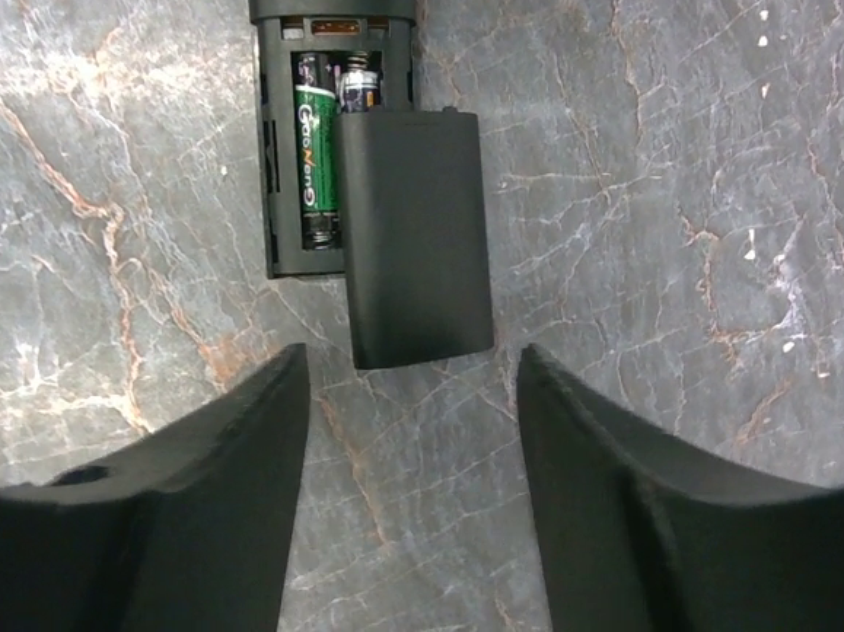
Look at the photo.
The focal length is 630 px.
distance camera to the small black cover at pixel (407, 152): 15cm
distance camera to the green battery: 15cm
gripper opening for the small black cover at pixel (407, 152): 4cm
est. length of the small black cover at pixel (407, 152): 6cm
